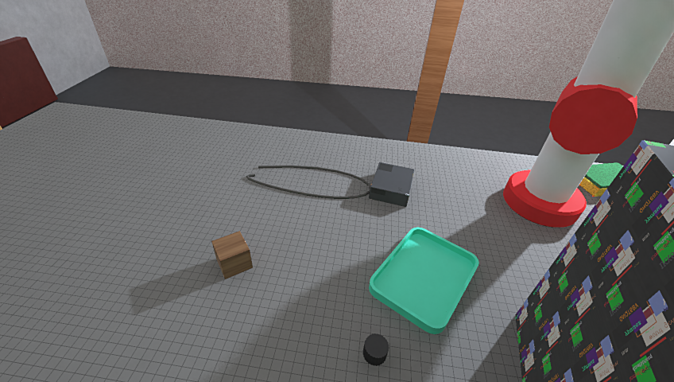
- In this picture, how far from the camera is the cap near [375, 349], in centimeters?
- 35.9 cm
- Tell me which of the tray near [424, 278] and the spot at pixel [143, 319] sits nearer to the lens.
- the spot at pixel [143, 319]
- Identify whichever of the spot at pixel [656, 14] and the spot at pixel [437, 221] lies farther from the camera.
- the spot at pixel [437, 221]
- What's the z-distance of the spot at pixel [201, 342] from the camera, in centimeters?
- 37.5 cm
- Along the viewing direction, how far away is the spot at pixel [13, 155], in centimeters?
- 63.7 cm
- What's the camera's distance to the cube near [232, 255], in centimeters?
- 42.5 cm
- How far off is the spot at pixel [437, 221] from the tray near [424, 278], in centimeters?
- 12.7 cm
